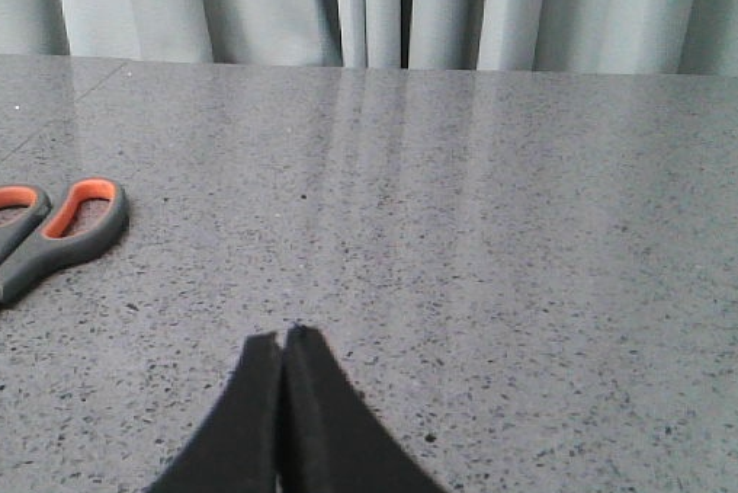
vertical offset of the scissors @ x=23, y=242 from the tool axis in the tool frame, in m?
0.059 m down
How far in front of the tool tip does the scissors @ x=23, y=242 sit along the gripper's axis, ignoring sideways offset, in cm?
18.6 cm
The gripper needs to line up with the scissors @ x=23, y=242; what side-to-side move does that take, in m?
0.113 m to the left
